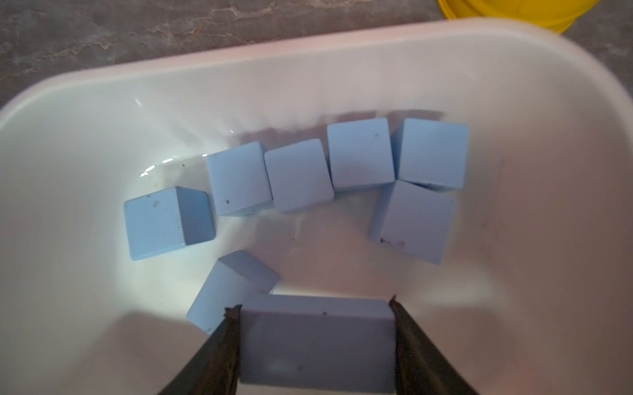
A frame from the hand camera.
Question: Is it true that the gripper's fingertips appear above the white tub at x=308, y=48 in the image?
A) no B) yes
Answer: A

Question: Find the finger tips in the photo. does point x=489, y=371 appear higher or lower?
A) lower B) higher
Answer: A

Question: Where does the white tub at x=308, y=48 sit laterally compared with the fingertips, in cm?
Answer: left: 0.2 centimeters

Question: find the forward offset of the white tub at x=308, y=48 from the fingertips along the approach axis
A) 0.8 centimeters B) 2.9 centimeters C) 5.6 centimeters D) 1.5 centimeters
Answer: B

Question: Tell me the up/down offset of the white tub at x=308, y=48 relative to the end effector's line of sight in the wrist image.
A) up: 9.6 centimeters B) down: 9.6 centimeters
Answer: A

